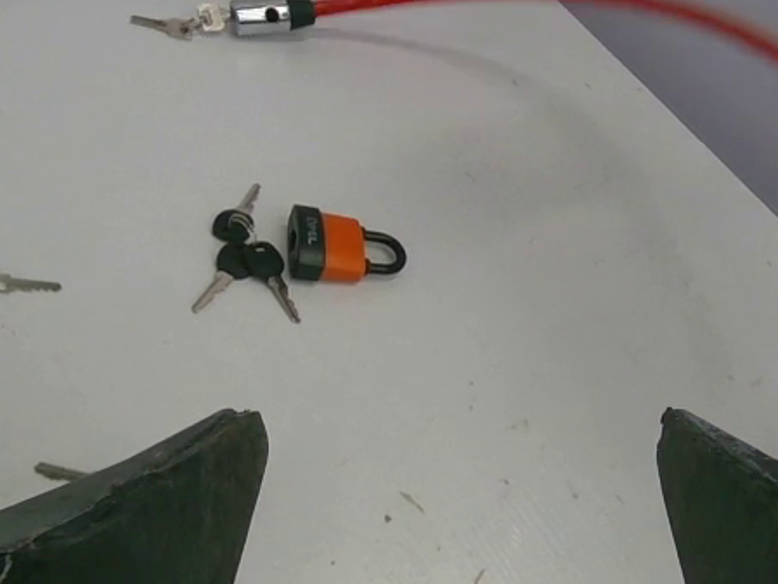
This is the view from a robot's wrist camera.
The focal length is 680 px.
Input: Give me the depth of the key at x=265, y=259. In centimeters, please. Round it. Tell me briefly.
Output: 39cm.
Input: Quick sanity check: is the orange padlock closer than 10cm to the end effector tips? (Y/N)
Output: N
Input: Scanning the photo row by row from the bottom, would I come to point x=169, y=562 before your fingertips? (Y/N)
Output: Y.
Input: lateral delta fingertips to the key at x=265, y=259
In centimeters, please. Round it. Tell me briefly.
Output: Roughly 11cm left for the key at x=265, y=259.
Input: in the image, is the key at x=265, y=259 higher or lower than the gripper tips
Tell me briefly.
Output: In the image, the key at x=265, y=259 appears higher than the gripper tips.
